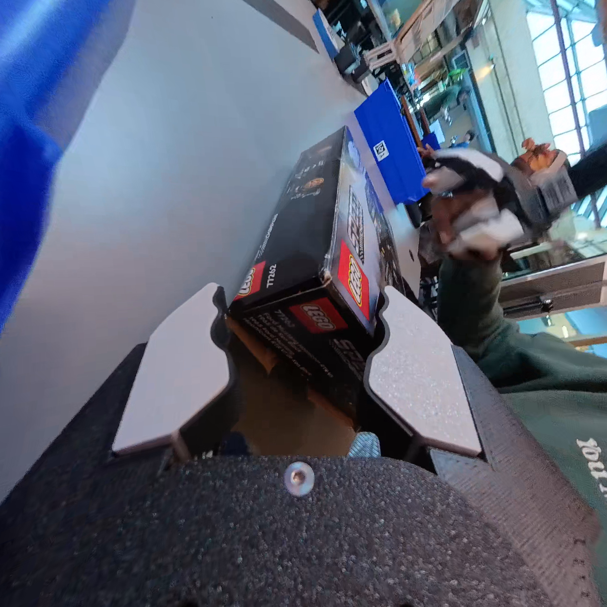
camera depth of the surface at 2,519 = 6 cm
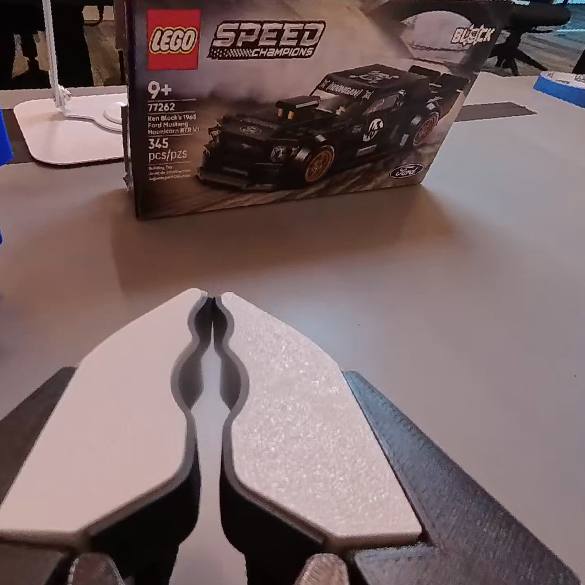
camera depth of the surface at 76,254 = 28 cm
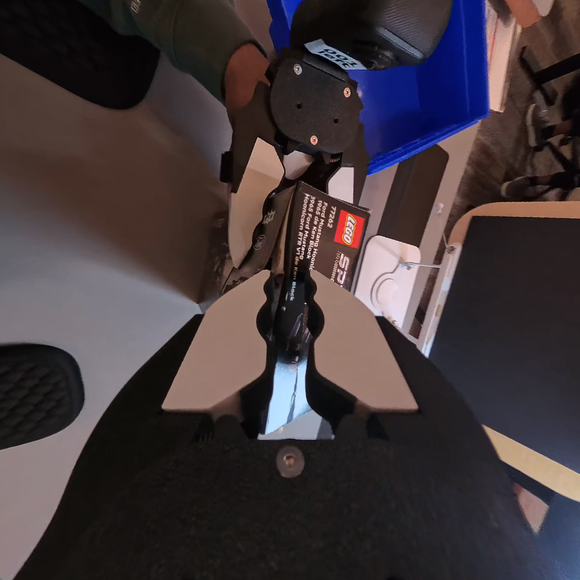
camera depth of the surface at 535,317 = 31 cm
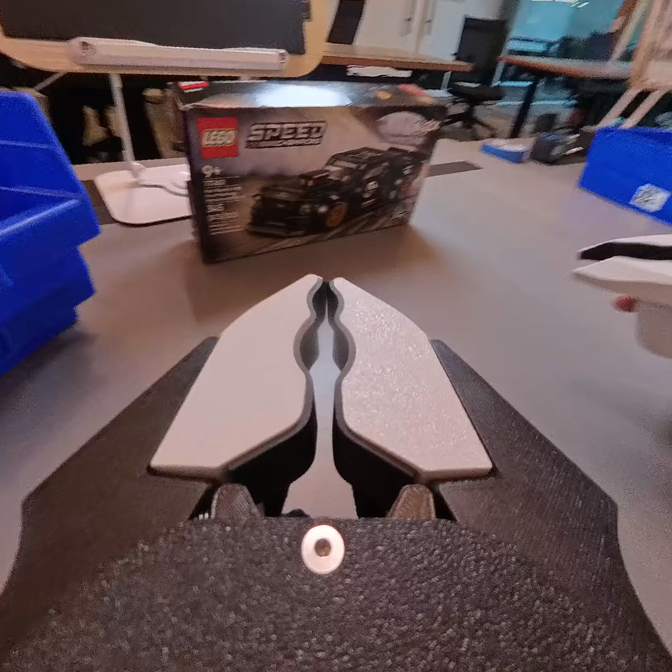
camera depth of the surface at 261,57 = 35 cm
